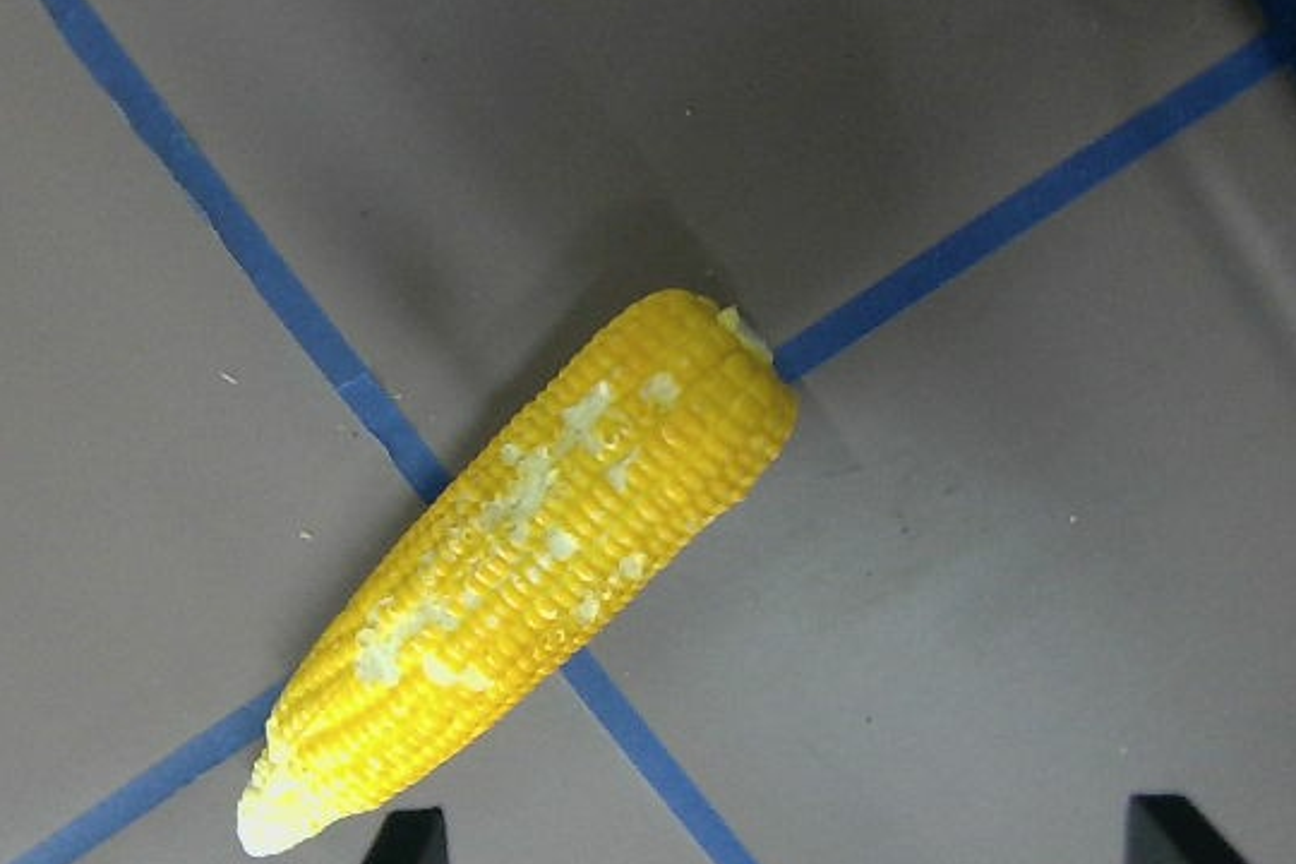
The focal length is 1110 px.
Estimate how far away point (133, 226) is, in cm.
26.8
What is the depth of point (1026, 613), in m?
0.304
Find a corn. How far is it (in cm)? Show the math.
Location: (668, 416)
Endpoints: (425, 515), (566, 656)
Apparent size = sqrt((566 - 425)**2 + (656 - 515)**2) = 199 px
Actual size ~ 4.6 cm
Distance from the camera = focal length * actual size / apparent size = 1110 * 4.6 / 199 = 25.7 cm
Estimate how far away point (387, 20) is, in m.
0.259
